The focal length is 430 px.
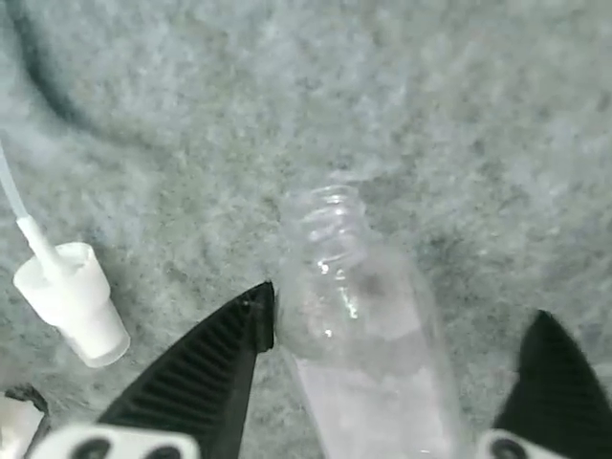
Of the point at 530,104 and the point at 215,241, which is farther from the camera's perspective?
the point at 215,241

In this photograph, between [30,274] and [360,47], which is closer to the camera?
[360,47]

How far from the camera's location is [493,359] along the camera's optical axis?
0.461 feet

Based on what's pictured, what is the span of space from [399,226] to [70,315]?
108 millimetres

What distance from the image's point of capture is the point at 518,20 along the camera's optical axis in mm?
98

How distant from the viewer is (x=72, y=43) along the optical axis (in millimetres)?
113

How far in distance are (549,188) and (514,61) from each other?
3.4 cm

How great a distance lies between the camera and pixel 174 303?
0.498 feet

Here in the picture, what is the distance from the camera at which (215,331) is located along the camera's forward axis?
4.30 inches

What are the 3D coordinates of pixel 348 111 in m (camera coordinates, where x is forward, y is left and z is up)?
(0.112, -0.009, 0.031)

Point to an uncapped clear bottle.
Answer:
(360, 325)

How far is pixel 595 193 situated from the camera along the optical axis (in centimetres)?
11.2

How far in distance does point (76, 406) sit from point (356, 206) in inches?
6.45

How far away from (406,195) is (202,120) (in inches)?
2.36

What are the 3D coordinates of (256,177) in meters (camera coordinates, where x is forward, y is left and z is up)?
(0.124, 0.017, 0.015)

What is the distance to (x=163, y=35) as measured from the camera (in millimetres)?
109

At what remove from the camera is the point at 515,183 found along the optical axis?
0.114 meters
